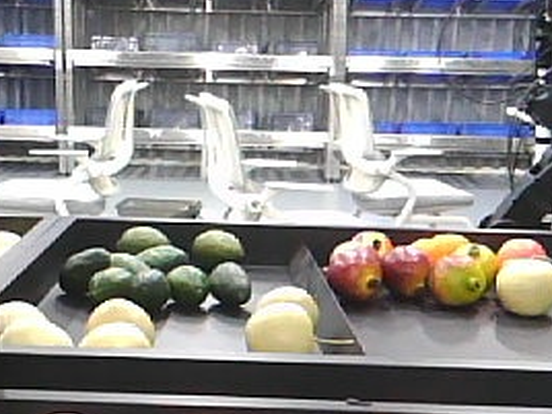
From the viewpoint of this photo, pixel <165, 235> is 5.3 ft away.
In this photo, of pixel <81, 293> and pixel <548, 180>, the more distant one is pixel <548, 180>.
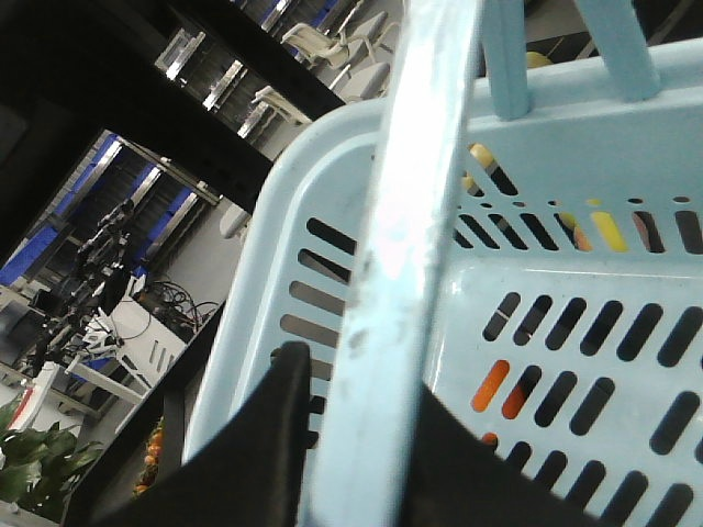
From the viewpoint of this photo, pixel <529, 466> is 0.9 ft away.
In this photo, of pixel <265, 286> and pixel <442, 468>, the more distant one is pixel <265, 286>.
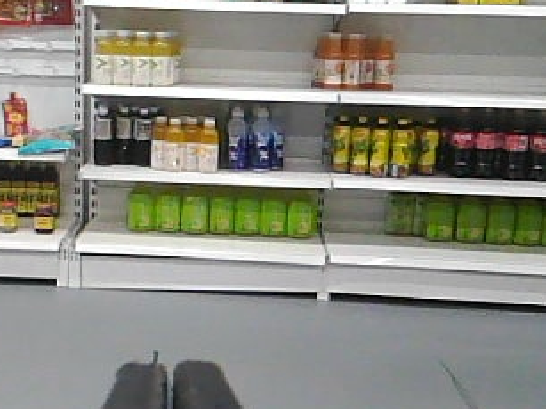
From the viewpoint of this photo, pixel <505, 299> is 10.3 ft away.
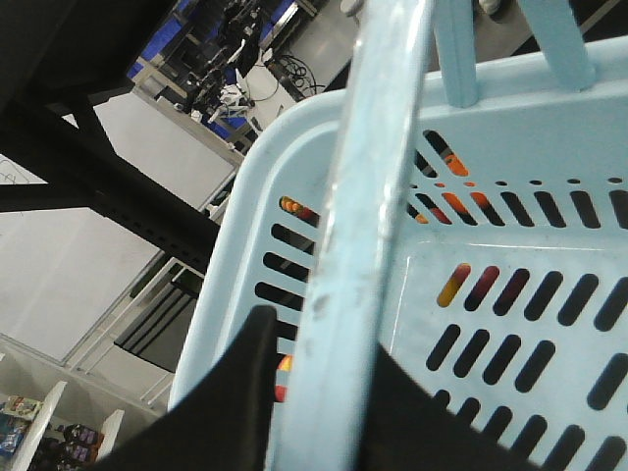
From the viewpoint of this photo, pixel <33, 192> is 2.4 ft away.
